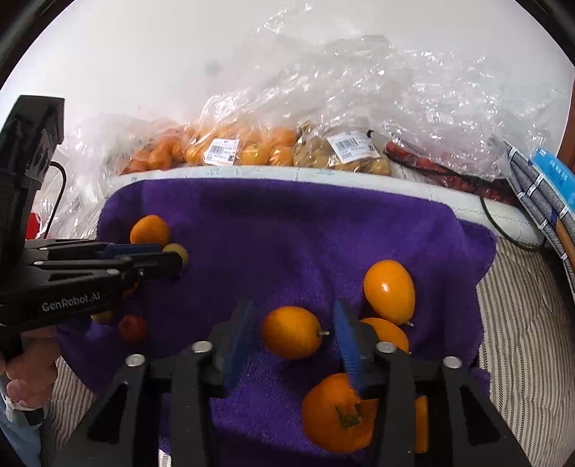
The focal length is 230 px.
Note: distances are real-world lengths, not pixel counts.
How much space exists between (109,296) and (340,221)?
168 millimetres

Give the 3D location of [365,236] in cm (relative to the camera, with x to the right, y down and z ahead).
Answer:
(6.2, 0.2, 17.5)

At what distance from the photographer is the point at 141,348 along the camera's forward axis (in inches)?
5.21

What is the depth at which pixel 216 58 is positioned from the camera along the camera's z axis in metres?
0.264

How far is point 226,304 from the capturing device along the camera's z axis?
0.154m

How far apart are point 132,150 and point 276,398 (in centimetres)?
34.5

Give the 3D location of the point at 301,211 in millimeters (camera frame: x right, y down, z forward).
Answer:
(11, -18, 193)

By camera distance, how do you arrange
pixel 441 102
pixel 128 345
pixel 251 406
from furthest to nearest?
pixel 441 102 → pixel 128 345 → pixel 251 406

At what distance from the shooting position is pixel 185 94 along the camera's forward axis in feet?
1.015

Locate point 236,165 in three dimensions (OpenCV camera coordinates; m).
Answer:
(-0.054, -0.072, 0.231)

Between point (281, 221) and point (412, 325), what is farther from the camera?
point (281, 221)

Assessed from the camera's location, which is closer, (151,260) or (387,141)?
(151,260)

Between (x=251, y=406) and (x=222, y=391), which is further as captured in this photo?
(x=251, y=406)

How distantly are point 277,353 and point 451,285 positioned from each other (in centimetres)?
11.7

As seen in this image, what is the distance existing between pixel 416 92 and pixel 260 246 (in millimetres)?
264

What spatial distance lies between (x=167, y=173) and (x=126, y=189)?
0.055m

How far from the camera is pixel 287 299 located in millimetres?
152

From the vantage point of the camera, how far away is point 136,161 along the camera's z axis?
0.274 metres

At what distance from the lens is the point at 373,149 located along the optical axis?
0.230m

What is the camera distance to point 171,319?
0.149 meters

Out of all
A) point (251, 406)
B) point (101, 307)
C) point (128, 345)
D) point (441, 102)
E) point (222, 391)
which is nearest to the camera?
point (222, 391)

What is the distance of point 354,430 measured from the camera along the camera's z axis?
6.4 centimetres

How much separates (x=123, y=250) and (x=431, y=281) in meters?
0.230
